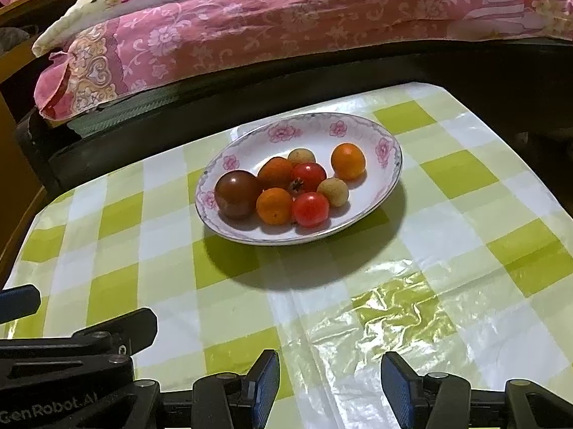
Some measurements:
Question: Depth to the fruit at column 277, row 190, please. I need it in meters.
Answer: Somewhere near 0.295 m.

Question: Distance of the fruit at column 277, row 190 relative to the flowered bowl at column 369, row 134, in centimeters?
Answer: 11.2 cm

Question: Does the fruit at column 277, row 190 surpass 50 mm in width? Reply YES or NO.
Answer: NO

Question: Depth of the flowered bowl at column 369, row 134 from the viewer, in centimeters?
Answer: I'd say 34.0 cm.

